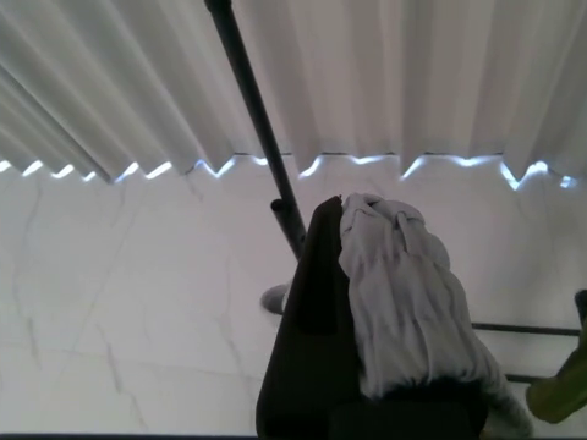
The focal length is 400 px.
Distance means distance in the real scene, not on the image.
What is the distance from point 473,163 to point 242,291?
989 millimetres

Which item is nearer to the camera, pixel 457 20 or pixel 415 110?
pixel 457 20

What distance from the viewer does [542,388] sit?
732 mm

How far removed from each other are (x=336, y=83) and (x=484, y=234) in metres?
0.724

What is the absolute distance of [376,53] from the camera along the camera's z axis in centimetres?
120.7

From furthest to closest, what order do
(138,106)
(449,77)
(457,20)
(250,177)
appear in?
(250,177) > (138,106) > (449,77) > (457,20)

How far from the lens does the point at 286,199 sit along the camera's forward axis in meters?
0.632

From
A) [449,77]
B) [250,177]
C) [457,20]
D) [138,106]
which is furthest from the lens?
[250,177]

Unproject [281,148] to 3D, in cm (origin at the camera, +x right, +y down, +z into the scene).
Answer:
(-4.4, -29.2, 163.5)

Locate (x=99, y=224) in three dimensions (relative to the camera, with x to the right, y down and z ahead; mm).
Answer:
(-820, 19, 1717)

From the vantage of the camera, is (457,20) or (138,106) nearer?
(457,20)

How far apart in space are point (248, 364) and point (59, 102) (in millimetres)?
1178

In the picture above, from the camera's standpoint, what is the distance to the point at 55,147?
1.739 metres

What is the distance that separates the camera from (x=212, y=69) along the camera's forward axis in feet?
4.457

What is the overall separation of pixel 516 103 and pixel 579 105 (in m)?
0.173

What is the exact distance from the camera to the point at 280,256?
1.458m

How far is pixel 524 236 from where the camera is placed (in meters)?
1.299

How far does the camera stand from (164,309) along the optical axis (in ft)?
4.716

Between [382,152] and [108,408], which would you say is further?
[382,152]

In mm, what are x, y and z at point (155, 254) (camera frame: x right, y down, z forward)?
(-535, 138, 1576)

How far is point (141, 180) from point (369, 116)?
1050mm

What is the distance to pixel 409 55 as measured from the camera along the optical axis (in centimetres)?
115.6

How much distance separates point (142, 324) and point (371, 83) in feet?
3.770
